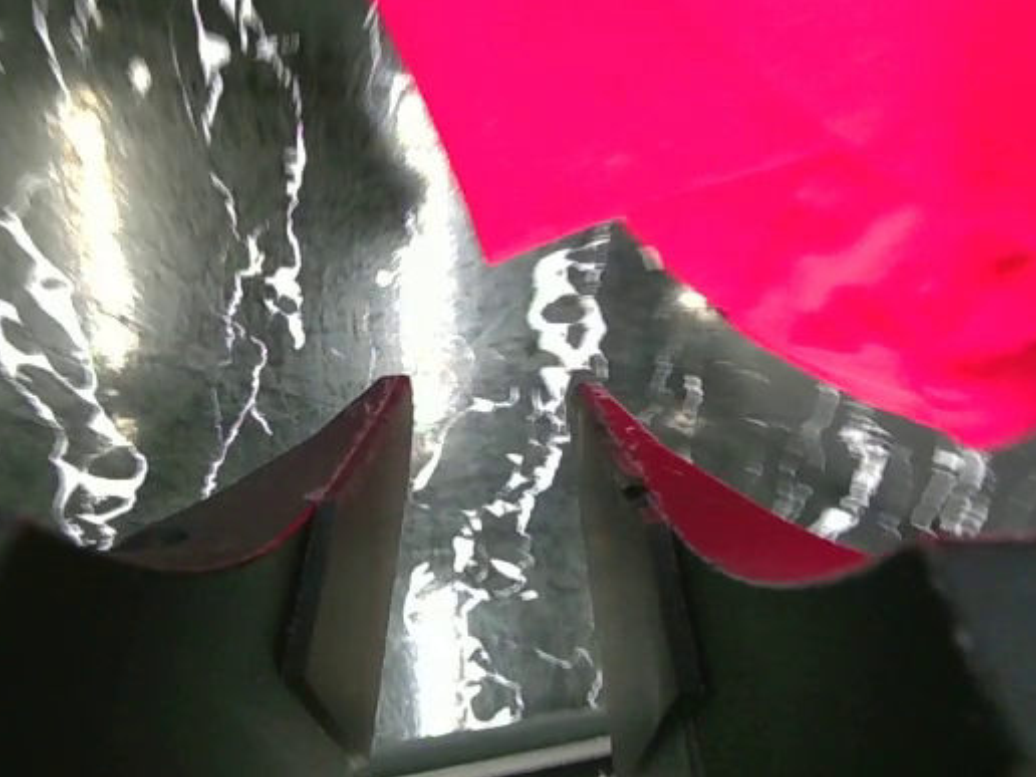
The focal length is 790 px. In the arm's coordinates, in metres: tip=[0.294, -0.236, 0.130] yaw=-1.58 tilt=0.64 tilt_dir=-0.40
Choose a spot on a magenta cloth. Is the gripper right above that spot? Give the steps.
Magenta cloth: at (830, 49)
Going straight down, the gripper lands at: (402, 273)
Gap right in the picture ≈ 0.126 m
Gap up in the picture ≈ 0.071 m
Picture right, in the arm's axes = (cos(yaw), sin(yaw)) = (cos(-1.58), sin(-1.58)) = (-0.009, -1.000)
Picture up, in the arm's axes = (-sin(yaw), cos(yaw)) = (1.000, -0.009)
Move = gap right × picture right + gap up × picture up = 0.126 × (-0.009, -1.000) + 0.071 × (1.000, -0.009) = (0.070, -0.127) m
Goal = tip + move = (0.294, -0.236) + (0.070, -0.127) = (0.364, -0.363) m
Length of the move = √(0.070² + (-0.127)²) = 0.145 m
Lined up (within 0.02 m)? 0.145 ≥ 0.02, so no
